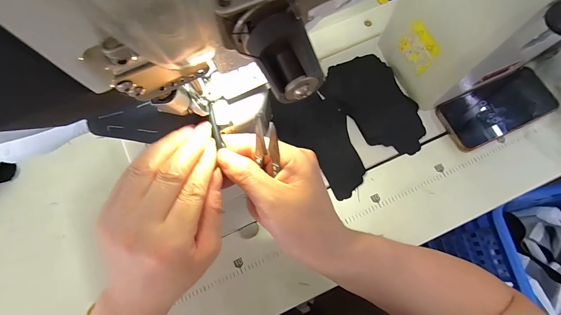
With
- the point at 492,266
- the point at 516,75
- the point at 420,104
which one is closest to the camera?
the point at 420,104

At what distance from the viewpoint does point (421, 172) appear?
1.328 ft

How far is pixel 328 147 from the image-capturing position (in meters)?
0.408

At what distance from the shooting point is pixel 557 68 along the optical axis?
410 millimetres

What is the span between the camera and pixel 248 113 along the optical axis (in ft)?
0.785

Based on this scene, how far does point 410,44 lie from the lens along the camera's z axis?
1.234ft

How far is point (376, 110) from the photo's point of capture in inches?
16.42

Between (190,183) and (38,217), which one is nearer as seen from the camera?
(190,183)

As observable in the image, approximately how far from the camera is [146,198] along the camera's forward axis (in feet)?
0.627

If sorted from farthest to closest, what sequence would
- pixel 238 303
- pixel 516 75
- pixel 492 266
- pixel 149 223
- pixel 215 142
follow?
1. pixel 492 266
2. pixel 516 75
3. pixel 238 303
4. pixel 215 142
5. pixel 149 223

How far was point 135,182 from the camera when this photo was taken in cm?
19.3

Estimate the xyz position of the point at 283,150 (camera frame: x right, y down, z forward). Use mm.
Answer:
(2, -5, 223)

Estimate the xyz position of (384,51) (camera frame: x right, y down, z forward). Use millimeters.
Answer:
(156, -158, 435)

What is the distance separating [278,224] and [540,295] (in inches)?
25.39

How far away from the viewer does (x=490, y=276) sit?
294mm

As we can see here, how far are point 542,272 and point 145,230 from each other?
776mm

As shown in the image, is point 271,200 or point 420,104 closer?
point 271,200

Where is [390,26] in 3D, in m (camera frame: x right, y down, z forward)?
(0.152, -0.182, 0.404)

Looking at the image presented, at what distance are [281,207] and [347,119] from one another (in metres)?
0.251

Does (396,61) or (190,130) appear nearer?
(190,130)

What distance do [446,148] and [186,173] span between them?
365 millimetres

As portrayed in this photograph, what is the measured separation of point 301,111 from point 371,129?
10.3 centimetres

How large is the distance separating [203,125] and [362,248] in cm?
15.8
